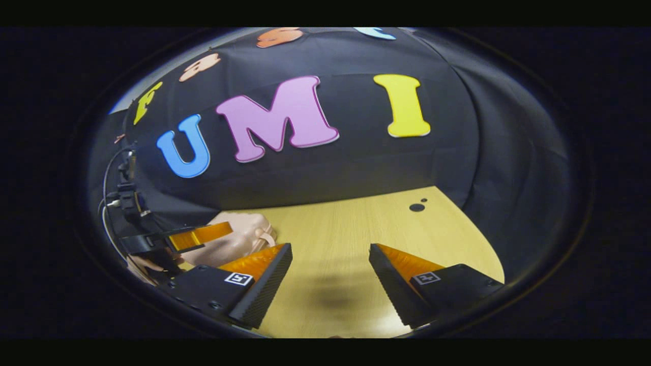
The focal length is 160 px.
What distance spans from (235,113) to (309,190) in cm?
42.9

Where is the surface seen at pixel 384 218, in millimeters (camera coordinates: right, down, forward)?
(189, 84, 466)

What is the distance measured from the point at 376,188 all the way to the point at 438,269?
51.9 centimetres

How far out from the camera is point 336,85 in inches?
12.43

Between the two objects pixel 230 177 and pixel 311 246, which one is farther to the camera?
pixel 230 177

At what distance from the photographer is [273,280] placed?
89 mm

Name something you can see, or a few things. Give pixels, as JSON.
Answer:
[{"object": "suitcase", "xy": [238, 236]}]

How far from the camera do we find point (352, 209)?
557 mm

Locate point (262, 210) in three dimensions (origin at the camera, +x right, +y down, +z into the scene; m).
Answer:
(-0.310, 0.083, 0.703)

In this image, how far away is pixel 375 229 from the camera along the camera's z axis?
0.434 meters

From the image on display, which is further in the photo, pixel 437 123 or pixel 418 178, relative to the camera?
pixel 418 178

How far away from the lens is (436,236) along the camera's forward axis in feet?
1.076

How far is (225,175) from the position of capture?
1.710 ft

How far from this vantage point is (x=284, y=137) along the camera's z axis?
16.91 inches

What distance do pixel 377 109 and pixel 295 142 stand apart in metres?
0.276

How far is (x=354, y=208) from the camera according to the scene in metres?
0.559

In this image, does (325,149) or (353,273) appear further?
(325,149)

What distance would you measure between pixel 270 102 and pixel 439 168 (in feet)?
2.186
